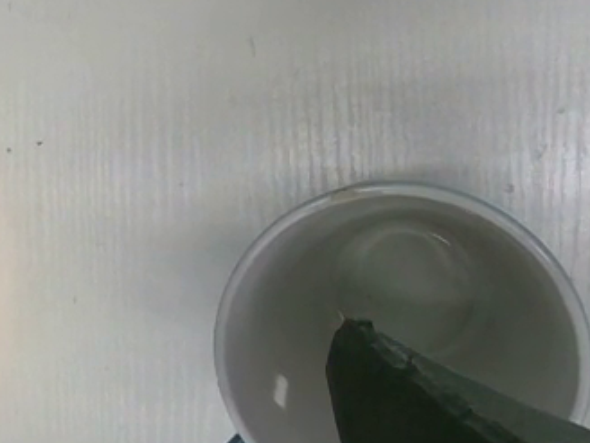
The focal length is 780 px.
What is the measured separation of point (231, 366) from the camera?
0.20 m

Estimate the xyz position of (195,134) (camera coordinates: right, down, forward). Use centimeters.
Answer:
(-3.9, -3.3, 29.8)

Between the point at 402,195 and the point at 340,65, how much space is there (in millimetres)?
113

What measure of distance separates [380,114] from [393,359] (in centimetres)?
17.3

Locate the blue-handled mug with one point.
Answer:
[400, 326]

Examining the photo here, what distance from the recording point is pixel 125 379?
31.1 centimetres

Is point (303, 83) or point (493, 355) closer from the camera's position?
point (493, 355)

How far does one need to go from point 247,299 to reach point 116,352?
0.440 feet

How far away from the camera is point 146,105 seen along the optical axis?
300 millimetres

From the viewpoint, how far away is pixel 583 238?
0.28 metres

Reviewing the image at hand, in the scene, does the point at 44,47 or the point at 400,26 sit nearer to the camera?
the point at 400,26

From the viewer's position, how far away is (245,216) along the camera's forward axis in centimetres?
29.8

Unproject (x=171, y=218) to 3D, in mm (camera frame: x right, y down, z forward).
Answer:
(-49, -1, 302)

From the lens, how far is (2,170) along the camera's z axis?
31.2 cm

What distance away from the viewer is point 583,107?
277mm

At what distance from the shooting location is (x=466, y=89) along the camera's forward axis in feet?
0.93

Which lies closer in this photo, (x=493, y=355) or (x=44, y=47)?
(x=493, y=355)

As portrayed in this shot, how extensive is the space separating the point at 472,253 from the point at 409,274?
0.02 metres
